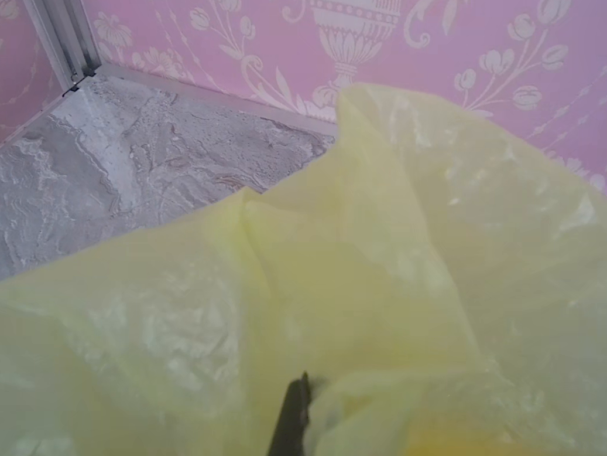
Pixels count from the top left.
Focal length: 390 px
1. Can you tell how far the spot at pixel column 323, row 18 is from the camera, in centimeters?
Approximately 34.0 cm.
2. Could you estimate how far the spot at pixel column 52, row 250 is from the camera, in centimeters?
Approximately 30.1 cm.
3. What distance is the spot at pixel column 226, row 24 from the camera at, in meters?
Approximately 0.377 m.
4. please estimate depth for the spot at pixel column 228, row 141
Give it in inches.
Approximately 14.8 in.
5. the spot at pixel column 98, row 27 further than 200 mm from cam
Yes.
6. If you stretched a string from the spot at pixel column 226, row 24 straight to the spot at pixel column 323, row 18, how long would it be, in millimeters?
Approximately 104 mm.
